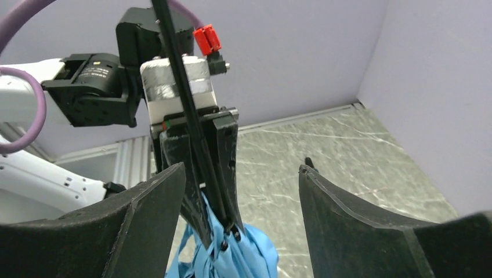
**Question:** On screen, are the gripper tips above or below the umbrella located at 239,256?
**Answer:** above

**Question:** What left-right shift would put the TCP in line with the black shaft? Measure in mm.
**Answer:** 39 to the left

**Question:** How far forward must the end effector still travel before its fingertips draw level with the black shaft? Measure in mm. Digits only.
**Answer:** 51

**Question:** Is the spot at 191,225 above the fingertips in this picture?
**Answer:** no

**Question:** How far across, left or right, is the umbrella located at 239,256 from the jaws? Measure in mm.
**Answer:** 4 to the left

